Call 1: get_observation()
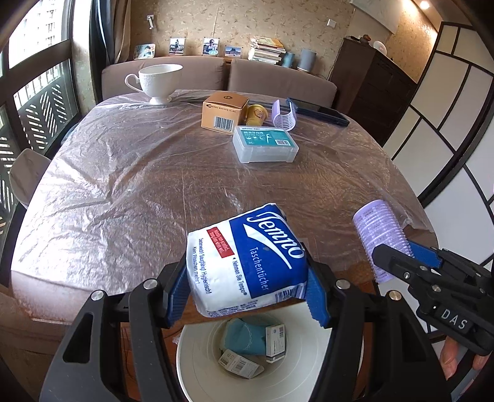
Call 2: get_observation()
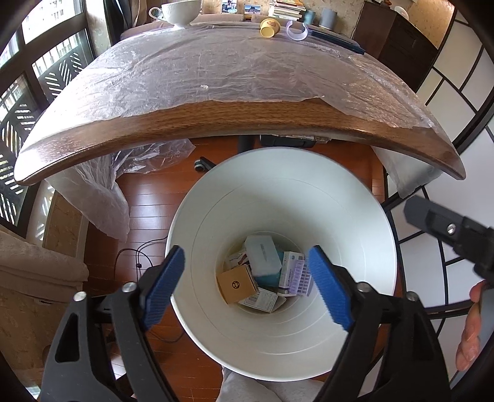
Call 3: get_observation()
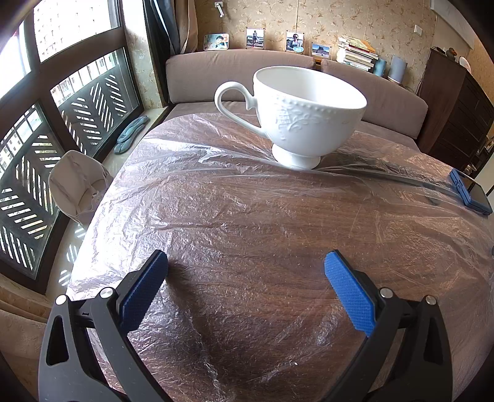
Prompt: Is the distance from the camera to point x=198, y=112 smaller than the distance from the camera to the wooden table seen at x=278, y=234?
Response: No

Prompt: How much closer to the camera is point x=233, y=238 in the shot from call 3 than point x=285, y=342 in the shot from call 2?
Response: 7.3 cm

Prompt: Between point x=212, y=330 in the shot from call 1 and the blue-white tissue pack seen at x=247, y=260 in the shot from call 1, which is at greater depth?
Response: Point x=212, y=330 in the shot from call 1

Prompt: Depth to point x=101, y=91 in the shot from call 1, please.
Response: 94.2 cm

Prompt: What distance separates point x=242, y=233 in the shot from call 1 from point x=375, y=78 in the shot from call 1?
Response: 181.9 cm

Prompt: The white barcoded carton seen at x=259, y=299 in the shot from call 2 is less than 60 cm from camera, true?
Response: Yes

